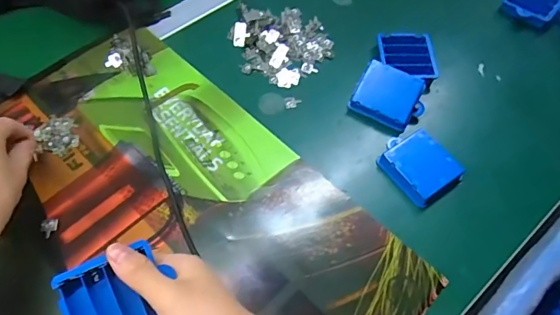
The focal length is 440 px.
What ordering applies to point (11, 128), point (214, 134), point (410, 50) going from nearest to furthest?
point (11, 128)
point (214, 134)
point (410, 50)

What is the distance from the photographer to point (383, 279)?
1.345 feet

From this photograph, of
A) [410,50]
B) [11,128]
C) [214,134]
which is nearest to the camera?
[11,128]

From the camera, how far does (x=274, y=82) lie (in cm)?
52.2

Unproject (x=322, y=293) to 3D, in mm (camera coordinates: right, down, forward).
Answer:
(39, 125, 407)

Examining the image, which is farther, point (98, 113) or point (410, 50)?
point (410, 50)

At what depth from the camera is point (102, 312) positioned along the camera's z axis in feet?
1.049

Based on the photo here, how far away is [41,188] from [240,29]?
289 mm

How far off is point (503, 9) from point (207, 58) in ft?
1.300

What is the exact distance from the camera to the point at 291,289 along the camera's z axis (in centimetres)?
40.9

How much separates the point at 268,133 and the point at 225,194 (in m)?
0.087

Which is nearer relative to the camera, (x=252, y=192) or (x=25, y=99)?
(x=252, y=192)

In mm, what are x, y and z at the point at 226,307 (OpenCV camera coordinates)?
(-38, 107, 315)

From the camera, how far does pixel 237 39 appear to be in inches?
21.54

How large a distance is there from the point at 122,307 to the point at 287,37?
367 millimetres

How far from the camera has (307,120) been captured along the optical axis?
50.6cm

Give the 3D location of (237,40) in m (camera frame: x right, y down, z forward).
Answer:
(-0.053, -0.145, 0.547)

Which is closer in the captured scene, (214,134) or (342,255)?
(342,255)

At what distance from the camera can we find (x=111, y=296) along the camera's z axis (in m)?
0.324

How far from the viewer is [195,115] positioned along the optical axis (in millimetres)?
493

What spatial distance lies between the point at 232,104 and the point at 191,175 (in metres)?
0.099

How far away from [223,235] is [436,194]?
0.705 feet

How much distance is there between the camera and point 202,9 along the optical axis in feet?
1.886
